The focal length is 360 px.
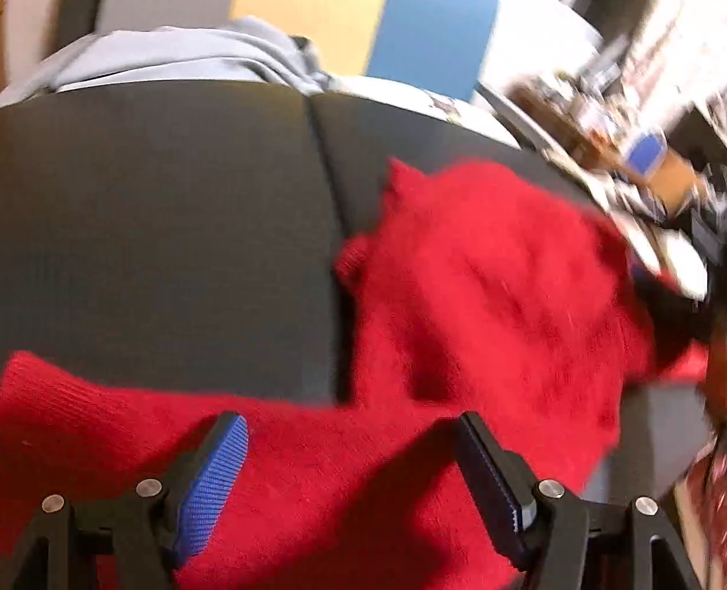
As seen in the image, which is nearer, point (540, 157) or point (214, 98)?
point (214, 98)

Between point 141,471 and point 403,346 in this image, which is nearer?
point 141,471

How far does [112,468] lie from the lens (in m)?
0.09

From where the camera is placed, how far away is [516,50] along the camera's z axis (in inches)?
43.24

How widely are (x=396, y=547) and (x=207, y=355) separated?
0.12 m

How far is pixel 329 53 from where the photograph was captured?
77.1 cm

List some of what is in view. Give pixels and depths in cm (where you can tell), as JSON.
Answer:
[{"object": "cluttered desk", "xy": [650, 163]}, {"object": "pale blue-grey garment", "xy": [172, 58], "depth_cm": 49.7}, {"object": "red knit sweater", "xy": [487, 297]}]

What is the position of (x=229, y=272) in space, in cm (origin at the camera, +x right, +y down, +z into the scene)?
(-7.5, -1.3, 19.0)

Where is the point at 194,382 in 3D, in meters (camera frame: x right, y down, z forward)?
(-0.076, 0.039, 0.144)

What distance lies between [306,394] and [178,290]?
88 mm

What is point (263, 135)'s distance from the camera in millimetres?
300

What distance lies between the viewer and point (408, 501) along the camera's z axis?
0.381ft

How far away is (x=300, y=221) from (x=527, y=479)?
0.20m

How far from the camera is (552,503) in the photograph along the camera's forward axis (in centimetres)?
6.8

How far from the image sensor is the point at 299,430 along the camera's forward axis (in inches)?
4.93

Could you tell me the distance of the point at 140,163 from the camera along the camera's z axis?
230mm

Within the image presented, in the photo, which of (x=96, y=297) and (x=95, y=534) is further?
(x=96, y=297)

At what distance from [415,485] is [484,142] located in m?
0.50
